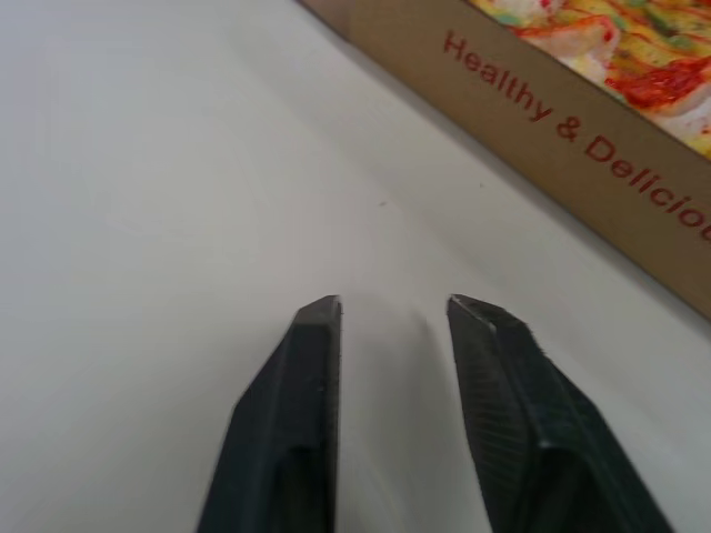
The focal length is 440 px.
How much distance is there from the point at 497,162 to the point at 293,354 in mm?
111

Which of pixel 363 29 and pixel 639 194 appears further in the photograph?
pixel 363 29

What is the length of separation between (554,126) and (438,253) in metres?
0.050

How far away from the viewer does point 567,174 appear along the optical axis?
0.132 metres

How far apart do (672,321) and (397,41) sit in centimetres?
12.7

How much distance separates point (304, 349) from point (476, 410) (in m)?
0.034

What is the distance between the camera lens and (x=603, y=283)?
13.2cm

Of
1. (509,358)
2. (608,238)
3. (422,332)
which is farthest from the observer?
(608,238)

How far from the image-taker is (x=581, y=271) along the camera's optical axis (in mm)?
133

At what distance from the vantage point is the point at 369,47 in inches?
6.45

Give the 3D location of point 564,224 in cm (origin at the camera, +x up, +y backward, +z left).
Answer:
(1.4, -14.1, -6.7)

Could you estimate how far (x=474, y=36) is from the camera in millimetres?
127

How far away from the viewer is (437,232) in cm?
13.3

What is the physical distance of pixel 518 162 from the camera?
144 millimetres

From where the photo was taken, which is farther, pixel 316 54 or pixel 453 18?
pixel 316 54

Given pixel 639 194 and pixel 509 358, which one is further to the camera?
pixel 639 194

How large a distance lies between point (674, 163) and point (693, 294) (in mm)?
42

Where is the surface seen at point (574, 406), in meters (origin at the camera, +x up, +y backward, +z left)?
(-0.020, -0.062, -0.031)

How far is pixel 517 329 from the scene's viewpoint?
75 millimetres

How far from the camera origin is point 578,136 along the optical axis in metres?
0.121

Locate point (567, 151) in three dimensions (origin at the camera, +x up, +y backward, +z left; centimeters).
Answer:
(3.4, -12.7, -6.1)

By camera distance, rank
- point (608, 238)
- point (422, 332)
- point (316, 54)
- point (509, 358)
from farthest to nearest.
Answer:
point (316, 54)
point (608, 238)
point (422, 332)
point (509, 358)

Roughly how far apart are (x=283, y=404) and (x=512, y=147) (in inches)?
4.54
